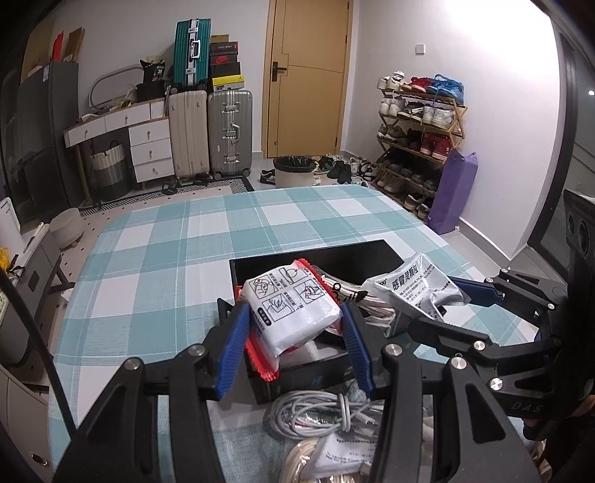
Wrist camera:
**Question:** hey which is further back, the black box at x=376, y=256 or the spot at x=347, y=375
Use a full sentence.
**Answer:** Of the black box at x=376, y=256 and the spot at x=347, y=375, the camera is farther from the black box at x=376, y=256.

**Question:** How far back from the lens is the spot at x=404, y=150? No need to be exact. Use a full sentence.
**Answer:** The spot at x=404, y=150 has a depth from the camera of 1425 mm.

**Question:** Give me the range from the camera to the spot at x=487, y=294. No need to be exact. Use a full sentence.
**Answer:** In camera coordinates, the spot at x=487, y=294 has a depth of 127 mm.

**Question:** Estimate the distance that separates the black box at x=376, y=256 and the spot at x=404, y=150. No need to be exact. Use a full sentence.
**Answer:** The black box at x=376, y=256 and the spot at x=404, y=150 are 1531 mm apart.

